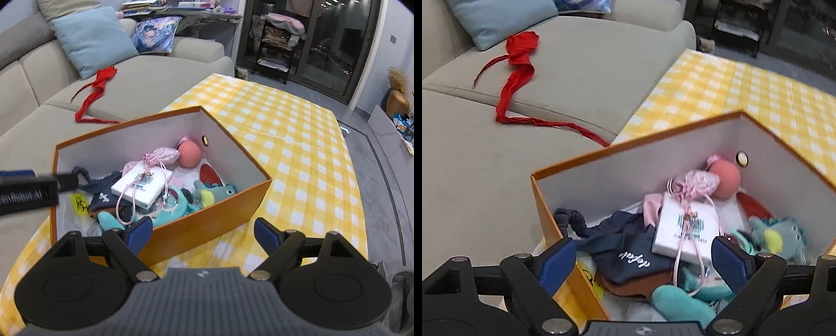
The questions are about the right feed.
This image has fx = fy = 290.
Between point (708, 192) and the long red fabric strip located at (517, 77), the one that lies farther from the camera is the long red fabric strip located at (517, 77).
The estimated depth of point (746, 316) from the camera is 0.059 m.
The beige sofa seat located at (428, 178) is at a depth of 0.364 m.
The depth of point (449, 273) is 0.076 m.
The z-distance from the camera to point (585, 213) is 0.320 m.
